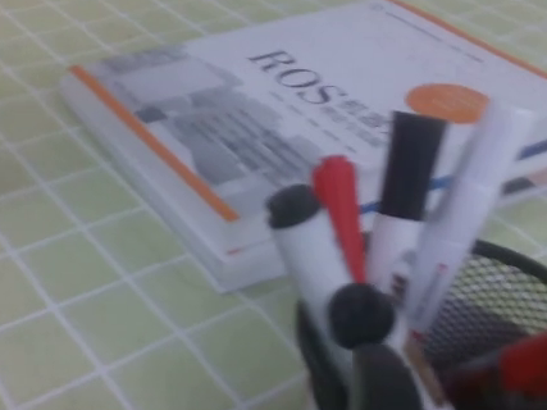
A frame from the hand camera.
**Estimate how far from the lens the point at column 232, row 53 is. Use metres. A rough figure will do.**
0.52

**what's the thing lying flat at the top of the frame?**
a thick book

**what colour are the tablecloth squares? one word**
green

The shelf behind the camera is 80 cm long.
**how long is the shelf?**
80 cm

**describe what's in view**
A mesh cup of markers and pens stands in front of a thick ROS book on a tablecloth with a grid pattern.

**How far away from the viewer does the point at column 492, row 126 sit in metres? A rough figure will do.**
0.23

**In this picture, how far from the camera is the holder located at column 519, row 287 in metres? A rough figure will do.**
0.25

